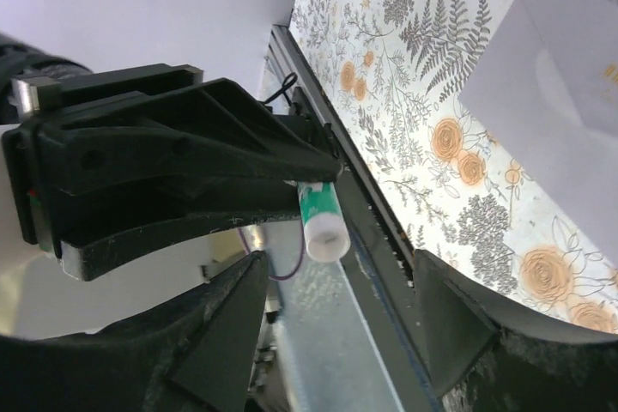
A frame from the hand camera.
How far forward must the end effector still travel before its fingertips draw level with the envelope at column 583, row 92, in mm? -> approx. 126 mm
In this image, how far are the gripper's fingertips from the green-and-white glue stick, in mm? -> approx. 18 mm
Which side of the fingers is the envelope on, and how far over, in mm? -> 154 mm to the right
